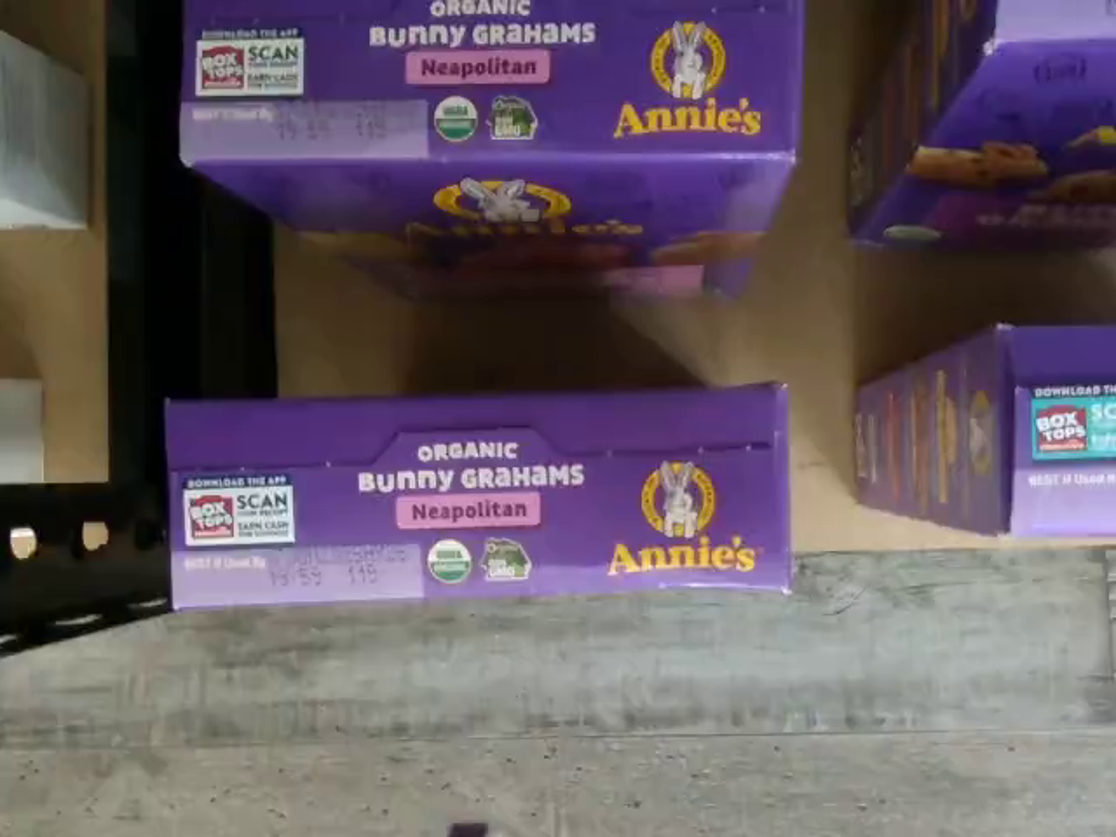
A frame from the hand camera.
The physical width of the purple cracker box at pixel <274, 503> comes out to 4.3 cm.
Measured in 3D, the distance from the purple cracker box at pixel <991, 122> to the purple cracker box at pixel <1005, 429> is 10.1 cm.
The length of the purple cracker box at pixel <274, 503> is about 13.4 cm.
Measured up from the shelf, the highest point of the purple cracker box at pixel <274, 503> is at 20.3 cm.
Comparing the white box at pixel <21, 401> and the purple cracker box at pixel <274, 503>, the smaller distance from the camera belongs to the purple cracker box.
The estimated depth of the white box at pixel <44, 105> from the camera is 42.5 cm.
